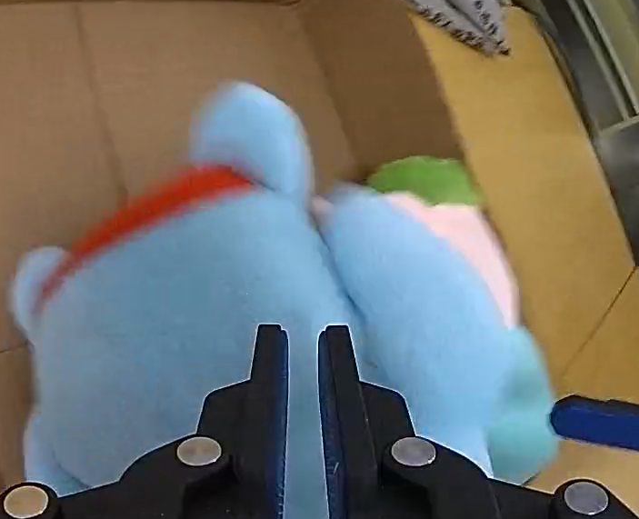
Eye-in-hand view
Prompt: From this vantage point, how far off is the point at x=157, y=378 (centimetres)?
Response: Measured from the camera, the point at x=157, y=378 is 16.0 centimetres away.

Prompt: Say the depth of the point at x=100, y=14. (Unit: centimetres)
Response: The point at x=100, y=14 sits 26.4 centimetres from the camera.

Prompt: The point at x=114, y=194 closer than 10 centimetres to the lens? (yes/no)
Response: no

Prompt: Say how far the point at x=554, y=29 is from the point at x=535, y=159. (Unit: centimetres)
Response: Taking depth into account, the point at x=554, y=29 and the point at x=535, y=159 are 28.0 centimetres apart.

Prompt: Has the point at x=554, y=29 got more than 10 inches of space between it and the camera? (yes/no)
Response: yes

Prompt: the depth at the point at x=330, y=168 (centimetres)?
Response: From the viewpoint of this photo, the point at x=330, y=168 is 34.8 centimetres away.

